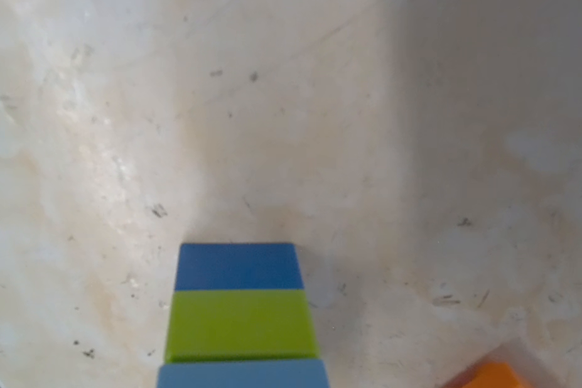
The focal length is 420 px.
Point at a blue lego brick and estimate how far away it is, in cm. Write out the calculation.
Location: (212, 266)
Edge pixels: (178, 267), (298, 265)
Apparent span = √((298 − 178)² + (267 − 265)²) = 120 px
Physical span ≈ 3.0 cm
Distance = focal length × physical span ÷ apparent span = 420 × 3.0 ÷ 120 = 10.5 cm
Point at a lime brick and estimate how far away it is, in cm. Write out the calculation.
Location: (250, 324)
Edge pixels: (169, 326), (311, 323)
Apparent span = √((311 − 169)² + (326 − 323)²) = 142 px
Physical span ≈ 3.0 cm
Distance = focal length × physical span ÷ apparent span = 420 × 3.0 ÷ 142 = 8.9 cm
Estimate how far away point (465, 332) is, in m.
0.14
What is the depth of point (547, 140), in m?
0.10
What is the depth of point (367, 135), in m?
0.10
